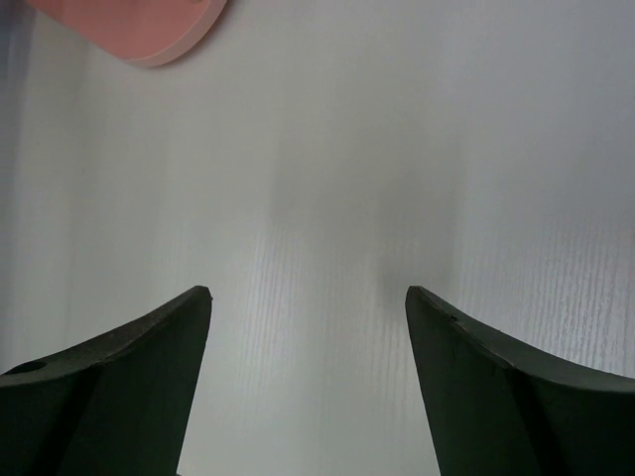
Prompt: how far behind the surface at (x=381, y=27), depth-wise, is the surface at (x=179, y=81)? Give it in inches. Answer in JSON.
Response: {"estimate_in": 2.9}

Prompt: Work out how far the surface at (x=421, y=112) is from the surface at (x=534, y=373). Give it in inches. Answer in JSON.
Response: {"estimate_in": 9.3}

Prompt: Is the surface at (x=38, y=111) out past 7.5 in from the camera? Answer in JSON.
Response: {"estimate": true}

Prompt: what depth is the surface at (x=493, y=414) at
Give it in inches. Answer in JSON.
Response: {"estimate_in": 3.1}

